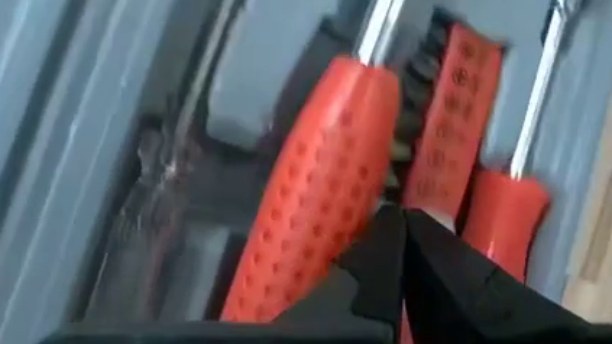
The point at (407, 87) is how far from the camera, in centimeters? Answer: 11.9 cm
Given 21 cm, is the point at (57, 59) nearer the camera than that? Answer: yes
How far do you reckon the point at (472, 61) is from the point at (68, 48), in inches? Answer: 3.8 in
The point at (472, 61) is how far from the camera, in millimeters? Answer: 121 mm
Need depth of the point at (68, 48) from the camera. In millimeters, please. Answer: 105 mm
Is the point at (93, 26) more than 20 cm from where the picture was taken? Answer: no
